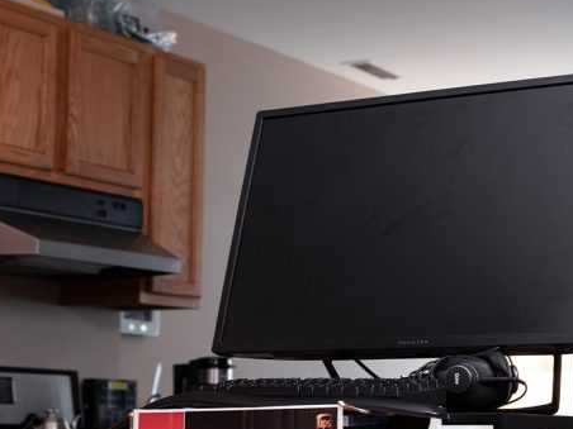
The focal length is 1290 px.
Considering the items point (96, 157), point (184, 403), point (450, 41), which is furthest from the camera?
point (450, 41)

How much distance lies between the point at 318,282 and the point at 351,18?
3651 mm

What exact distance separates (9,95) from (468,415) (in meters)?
2.79

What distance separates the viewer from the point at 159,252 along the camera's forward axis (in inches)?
168

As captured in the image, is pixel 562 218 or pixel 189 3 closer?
pixel 562 218

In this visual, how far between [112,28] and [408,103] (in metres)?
2.96

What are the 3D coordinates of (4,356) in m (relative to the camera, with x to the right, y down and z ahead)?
(-0.91, 0.46, 4.25)

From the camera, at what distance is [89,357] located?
462 centimetres

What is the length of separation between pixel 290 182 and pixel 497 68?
4343 millimetres

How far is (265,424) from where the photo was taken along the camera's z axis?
3.99 ft

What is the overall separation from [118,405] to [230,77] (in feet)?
5.14

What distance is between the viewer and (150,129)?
445 cm

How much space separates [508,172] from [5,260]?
2.62 m

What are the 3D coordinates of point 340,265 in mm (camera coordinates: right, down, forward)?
(65, 61, 1566)

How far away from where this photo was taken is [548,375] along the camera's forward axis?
5426mm

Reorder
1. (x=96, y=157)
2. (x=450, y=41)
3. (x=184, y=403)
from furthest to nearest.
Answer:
(x=450, y=41) → (x=96, y=157) → (x=184, y=403)

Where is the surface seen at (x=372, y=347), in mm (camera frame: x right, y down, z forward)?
(100, 155, 1501)

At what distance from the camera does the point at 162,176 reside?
4.45 m

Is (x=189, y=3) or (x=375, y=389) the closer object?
(x=375, y=389)

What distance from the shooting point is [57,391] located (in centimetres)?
430

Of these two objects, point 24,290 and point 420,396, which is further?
point 24,290

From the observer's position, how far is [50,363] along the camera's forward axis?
4.43m

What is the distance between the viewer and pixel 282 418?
47.5 inches
